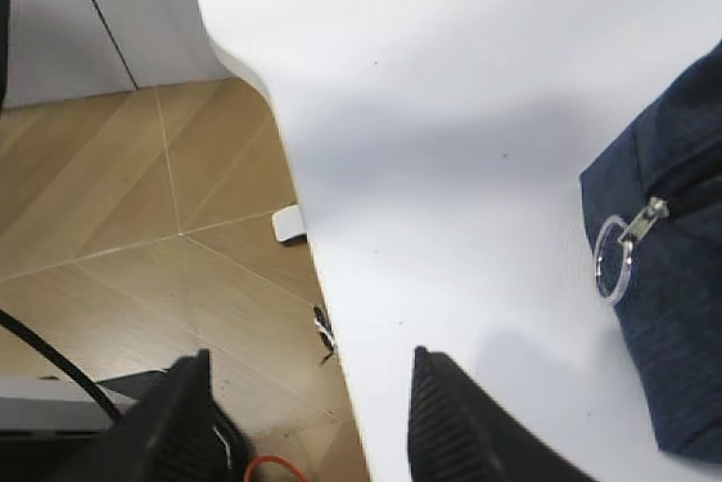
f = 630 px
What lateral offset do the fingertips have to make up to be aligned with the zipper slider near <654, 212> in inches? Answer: 4.6 to the right
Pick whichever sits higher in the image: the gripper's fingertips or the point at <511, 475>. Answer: the gripper's fingertips
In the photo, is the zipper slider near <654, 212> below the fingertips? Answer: no
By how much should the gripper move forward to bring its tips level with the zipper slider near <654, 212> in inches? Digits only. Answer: 3.8
